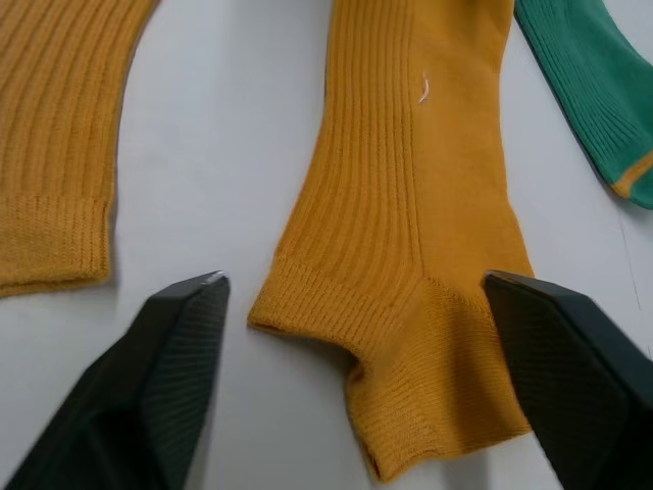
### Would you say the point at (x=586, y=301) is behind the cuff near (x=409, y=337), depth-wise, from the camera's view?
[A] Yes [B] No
[B]

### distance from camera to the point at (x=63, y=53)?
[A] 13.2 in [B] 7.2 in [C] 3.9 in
[C]

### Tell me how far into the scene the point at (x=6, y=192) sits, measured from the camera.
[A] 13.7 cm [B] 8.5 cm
[B]

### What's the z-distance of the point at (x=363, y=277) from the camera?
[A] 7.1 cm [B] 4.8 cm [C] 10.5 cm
[C]

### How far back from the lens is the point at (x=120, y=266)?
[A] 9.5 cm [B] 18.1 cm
[A]

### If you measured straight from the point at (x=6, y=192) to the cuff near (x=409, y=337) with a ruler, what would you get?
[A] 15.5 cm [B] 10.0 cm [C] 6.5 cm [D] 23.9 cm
[B]

